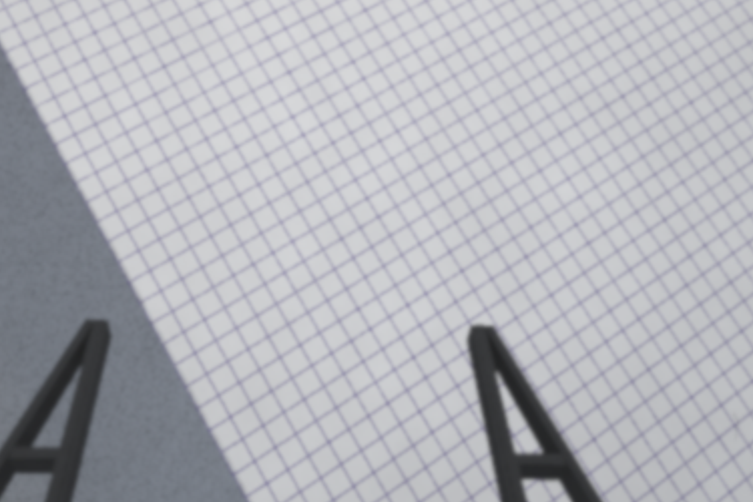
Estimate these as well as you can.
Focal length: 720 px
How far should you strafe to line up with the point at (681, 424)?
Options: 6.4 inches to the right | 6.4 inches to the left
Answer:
6.4 inches to the right
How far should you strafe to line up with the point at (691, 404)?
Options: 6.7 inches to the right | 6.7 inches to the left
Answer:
6.7 inches to the right
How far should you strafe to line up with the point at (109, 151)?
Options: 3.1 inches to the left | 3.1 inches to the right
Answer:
3.1 inches to the left
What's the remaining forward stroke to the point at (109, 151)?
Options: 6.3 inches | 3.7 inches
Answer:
6.3 inches
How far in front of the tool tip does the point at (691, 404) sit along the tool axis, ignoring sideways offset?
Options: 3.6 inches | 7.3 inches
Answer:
3.6 inches
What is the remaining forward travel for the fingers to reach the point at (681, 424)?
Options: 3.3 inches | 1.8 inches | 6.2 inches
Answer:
3.3 inches
